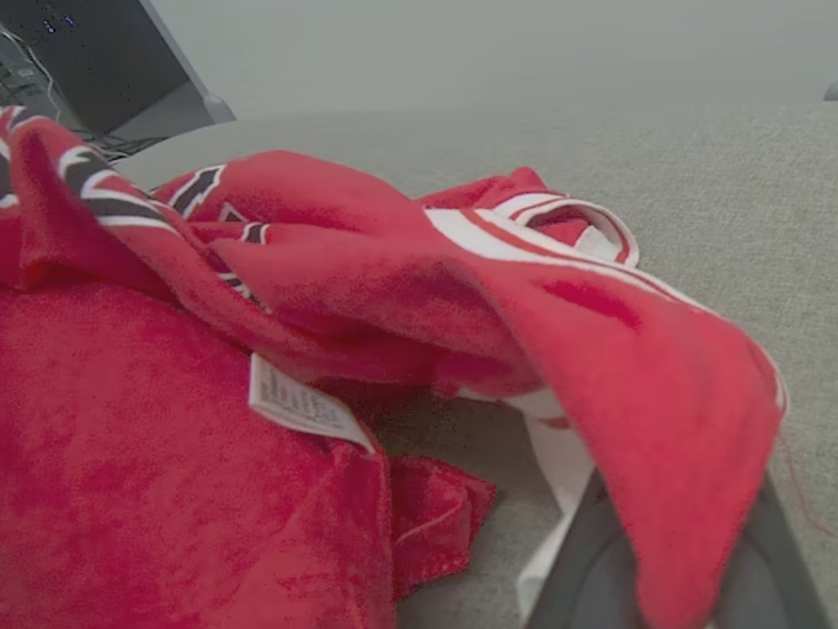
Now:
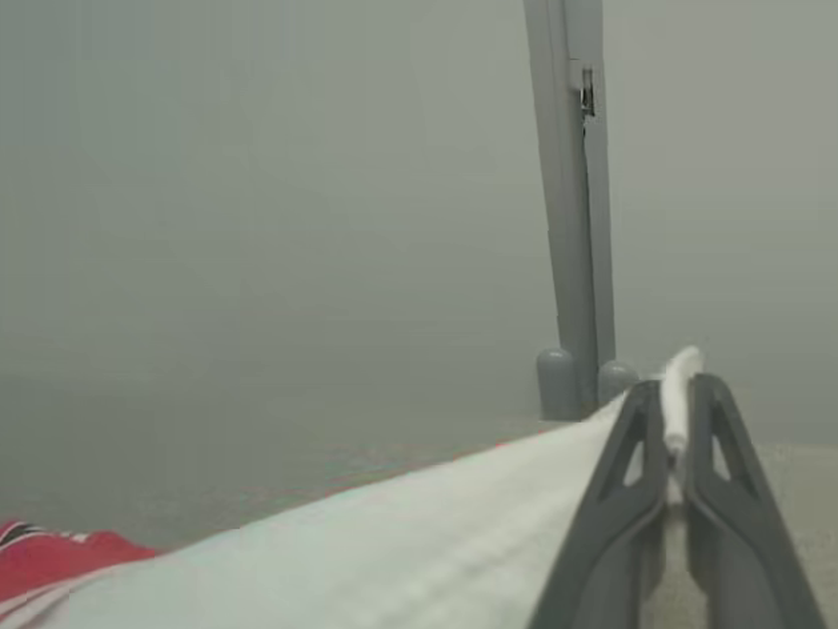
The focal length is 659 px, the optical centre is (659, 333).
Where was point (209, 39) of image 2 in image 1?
out of view
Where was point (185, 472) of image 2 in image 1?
[610, 137]
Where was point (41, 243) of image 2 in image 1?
[364, 24]
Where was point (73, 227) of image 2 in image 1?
[390, 4]
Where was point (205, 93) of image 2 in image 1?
out of view
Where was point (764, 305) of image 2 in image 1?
out of view
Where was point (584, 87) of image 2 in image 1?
out of view
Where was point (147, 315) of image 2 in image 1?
[457, 86]
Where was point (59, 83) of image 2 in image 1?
out of view
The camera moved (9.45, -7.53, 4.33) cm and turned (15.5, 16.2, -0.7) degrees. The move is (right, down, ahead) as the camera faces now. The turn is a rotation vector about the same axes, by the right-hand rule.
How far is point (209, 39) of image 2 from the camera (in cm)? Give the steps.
Match in image 1: out of view, so can't triangulate
Depth by eye ≈ 57.4 cm
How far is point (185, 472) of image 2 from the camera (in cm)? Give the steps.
Match in image 1: (610, 137)
Lens distortion: small
Without the rotation = (610, 137) rotated by (-15.5, -16.2, 0.7) degrees = (420, 314)
Parallax in x = 420 - 185 = 235 px
Pixels from centre = 420 - 659 = -239 px
Depth = (focal length * move right - pixels from centre * move ahead) / parallax = (659 * 9.45 - (-239) * 4.33) / 235 = (6227.55 - (-1034.87)) / 235 = 7262.42 / 235 = 30.9 cm
